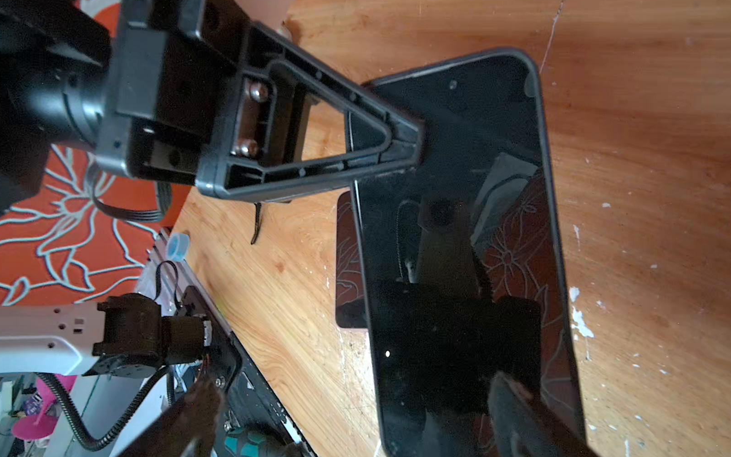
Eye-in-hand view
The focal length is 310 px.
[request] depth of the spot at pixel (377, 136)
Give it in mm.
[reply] 132mm
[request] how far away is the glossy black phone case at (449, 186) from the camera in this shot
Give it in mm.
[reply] 122mm
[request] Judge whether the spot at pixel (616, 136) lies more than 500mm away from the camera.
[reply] no
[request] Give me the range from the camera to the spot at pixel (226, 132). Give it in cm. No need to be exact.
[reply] 14cm
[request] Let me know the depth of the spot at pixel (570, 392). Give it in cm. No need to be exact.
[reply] 11cm
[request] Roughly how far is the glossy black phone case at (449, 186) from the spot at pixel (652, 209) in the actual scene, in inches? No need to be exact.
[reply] 8in
